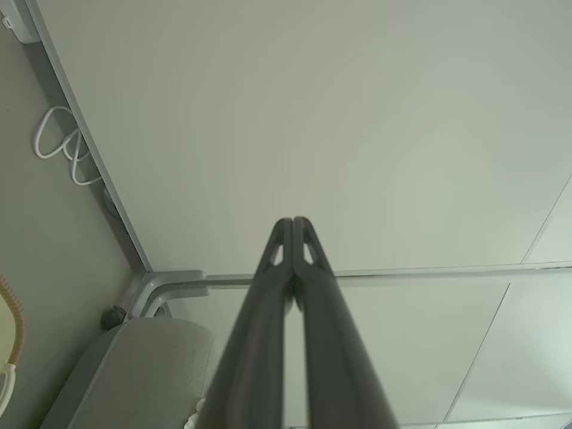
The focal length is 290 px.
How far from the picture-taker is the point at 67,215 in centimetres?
70.1

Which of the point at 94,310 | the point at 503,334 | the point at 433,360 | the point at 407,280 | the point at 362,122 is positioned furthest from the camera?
the point at 433,360

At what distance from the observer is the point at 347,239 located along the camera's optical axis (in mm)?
841

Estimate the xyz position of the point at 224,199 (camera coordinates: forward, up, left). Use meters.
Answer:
(0.772, 0.039, 0.159)

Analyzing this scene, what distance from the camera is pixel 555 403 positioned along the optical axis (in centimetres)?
136.8

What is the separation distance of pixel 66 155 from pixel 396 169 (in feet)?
2.591

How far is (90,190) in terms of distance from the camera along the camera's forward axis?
2.573ft

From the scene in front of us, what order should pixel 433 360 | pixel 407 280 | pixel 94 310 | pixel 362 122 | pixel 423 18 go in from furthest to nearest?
pixel 433 360 → pixel 407 280 → pixel 94 310 → pixel 362 122 → pixel 423 18

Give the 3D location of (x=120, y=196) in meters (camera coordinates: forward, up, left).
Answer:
(0.774, 0.046, 0.430)

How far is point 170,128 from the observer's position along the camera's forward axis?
659mm

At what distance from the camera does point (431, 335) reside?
1.057 meters

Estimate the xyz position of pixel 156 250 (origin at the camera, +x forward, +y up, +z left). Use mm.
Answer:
(889, -107, 384)

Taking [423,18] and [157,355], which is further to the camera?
[157,355]

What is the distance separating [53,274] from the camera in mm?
656

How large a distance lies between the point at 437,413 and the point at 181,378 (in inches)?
57.62

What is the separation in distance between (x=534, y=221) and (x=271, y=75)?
802 mm

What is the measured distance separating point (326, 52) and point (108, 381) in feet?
2.558

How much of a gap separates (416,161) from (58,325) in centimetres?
90.3

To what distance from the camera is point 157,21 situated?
53.4cm

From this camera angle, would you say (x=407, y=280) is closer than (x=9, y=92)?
No

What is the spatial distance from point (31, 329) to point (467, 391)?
1.629 meters

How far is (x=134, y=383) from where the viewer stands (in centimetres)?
58.2
